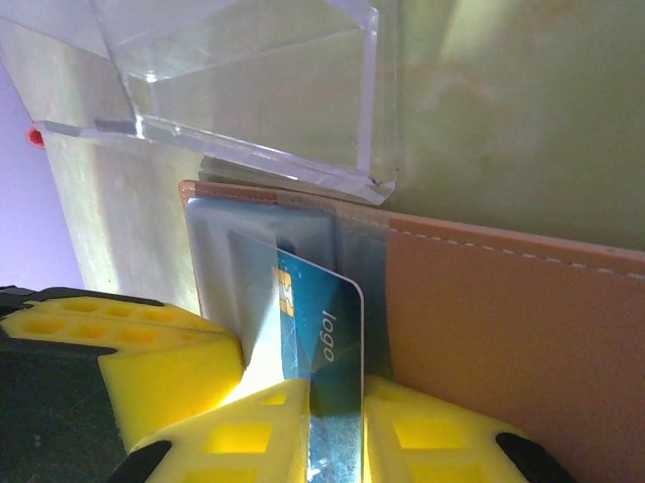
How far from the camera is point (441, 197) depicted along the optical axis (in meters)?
0.070

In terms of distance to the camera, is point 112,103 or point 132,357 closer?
point 132,357

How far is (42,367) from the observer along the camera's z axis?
0.091m

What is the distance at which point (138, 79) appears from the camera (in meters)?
0.169

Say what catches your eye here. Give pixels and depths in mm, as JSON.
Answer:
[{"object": "credit card", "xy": [321, 328], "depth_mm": 85}]

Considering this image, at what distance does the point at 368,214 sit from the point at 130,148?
16.8 centimetres

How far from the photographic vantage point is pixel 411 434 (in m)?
0.071

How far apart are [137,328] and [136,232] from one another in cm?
13.9

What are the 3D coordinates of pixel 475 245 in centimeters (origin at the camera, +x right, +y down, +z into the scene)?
(2.5, 0.0, 6.5)

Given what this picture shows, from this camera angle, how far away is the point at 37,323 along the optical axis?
0.108 meters

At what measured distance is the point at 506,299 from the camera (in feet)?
0.207

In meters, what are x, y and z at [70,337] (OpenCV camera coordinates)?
(-0.068, 0.025, 0.103)

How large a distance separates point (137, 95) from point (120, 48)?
2.4 centimetres

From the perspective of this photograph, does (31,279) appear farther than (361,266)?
Yes

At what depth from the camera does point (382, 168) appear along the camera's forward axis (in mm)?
79

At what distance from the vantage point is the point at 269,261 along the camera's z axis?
96 millimetres

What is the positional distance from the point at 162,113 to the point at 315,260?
0.108 meters

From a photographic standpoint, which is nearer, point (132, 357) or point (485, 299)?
point (485, 299)
